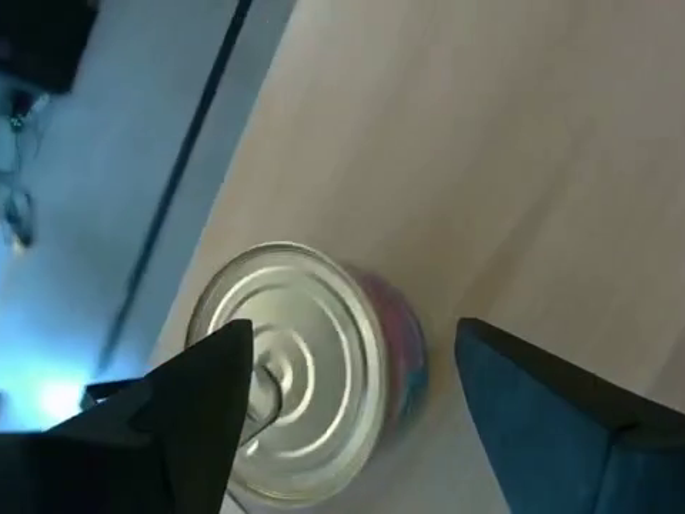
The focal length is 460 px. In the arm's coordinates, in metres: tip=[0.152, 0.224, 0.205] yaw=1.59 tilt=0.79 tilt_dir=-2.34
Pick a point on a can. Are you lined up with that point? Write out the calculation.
Can: pixel (338, 336)
Where the gripper would land, going straight down: (461, 343)
Gap right in the image ≈ -0.023 m
Gap up in the image ≈ 0.002 m
Image right, in the arm's axes = (cos(yaw), sin(yaw)) = (cos(1.59), sin(1.59)) = (-0.019, 1.000)
Image up, in the arm's axes = (-sin(yaw), cos(yaw)) = (-1.000, -0.019)
Move = gap right × image right + gap up × image up = -0.023 × (-0.019, 1.000) + 0.002 × (-1.000, -0.019) = (-0.002, -0.023) m
Goal = tip + move = (0.152, 0.224) + (-0.002, -0.023) = (0.150, 0.201) m
Length of the move = √((-0.002)² + (-0.023)²) = 0.023 m
Lined up (within 0.02 m)? 0.023 ≥ 0.02, so no
